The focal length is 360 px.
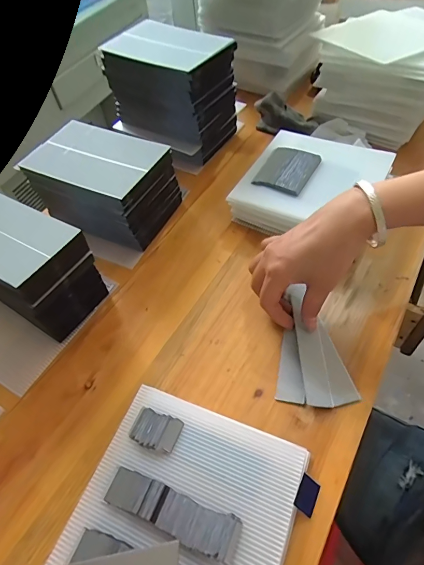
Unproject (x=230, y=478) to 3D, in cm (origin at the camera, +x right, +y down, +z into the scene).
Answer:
(1.5, 16.0, 29.4)

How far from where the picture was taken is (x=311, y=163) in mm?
466

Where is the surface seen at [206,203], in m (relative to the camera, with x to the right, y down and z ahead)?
(-0.008, -0.113, 0.516)

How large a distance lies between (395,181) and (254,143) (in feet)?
1.04

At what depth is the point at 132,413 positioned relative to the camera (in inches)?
12.96

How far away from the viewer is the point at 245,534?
269mm

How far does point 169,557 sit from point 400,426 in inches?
17.78

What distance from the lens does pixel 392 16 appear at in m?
0.56

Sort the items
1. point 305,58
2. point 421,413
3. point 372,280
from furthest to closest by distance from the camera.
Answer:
point 421,413
point 305,58
point 372,280

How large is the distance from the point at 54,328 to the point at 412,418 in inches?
41.45

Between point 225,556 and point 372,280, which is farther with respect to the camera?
point 372,280

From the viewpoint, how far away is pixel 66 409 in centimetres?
35.1

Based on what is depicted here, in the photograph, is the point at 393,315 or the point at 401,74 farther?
the point at 401,74

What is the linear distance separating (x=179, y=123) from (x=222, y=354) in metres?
0.35

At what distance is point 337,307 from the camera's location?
400mm

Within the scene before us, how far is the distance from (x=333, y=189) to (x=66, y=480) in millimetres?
429

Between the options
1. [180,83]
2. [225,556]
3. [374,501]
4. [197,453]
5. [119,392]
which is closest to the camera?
[225,556]

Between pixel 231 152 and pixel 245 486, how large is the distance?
47.3 cm

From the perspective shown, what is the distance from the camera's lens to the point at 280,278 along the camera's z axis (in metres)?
0.34

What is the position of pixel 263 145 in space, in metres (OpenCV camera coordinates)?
(0.082, -0.218, 0.576)

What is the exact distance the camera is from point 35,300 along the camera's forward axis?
0.33m

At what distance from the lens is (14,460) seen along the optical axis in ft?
1.08

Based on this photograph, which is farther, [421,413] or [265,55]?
[421,413]
